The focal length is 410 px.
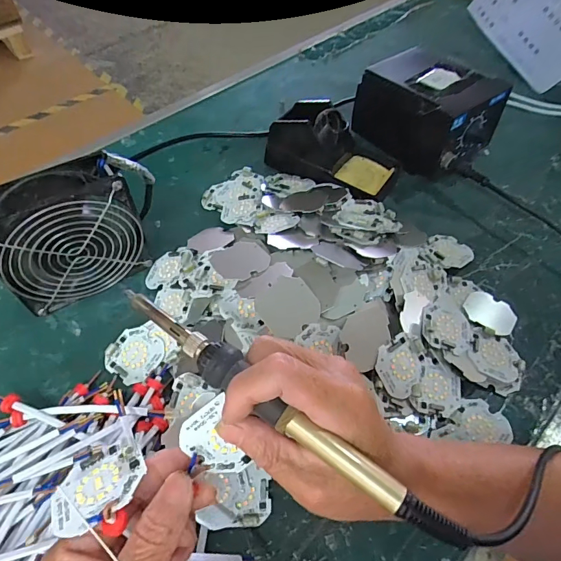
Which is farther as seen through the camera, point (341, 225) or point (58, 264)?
point (341, 225)

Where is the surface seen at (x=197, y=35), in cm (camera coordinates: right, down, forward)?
(-39.7, -117.5, 196.3)

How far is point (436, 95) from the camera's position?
1.494ft

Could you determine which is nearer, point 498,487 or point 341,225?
point 498,487

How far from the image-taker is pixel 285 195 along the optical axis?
455mm

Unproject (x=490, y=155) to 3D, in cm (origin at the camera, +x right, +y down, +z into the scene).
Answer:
(27.9, -16.6, 54.3)

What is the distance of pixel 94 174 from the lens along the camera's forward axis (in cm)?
34.2

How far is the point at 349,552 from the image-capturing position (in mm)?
288

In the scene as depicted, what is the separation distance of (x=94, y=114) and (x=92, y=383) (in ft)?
5.636

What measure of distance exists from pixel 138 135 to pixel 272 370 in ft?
1.512

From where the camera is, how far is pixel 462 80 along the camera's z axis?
1.562 feet

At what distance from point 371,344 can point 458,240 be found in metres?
0.196

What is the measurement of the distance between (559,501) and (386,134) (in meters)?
0.415

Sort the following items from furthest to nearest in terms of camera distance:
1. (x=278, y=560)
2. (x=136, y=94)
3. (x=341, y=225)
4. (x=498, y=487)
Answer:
(x=136, y=94) → (x=341, y=225) → (x=278, y=560) → (x=498, y=487)

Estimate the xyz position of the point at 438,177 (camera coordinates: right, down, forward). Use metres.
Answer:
(0.191, -0.124, 0.493)

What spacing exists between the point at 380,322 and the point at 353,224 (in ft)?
0.334

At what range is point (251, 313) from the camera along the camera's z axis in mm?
331

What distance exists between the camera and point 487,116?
476mm

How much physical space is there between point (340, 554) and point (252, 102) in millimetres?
543

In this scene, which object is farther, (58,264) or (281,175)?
(281,175)

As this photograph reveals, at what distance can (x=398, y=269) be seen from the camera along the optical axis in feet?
1.224

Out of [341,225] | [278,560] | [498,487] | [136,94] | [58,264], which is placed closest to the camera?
[498,487]

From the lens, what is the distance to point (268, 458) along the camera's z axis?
0.205 metres
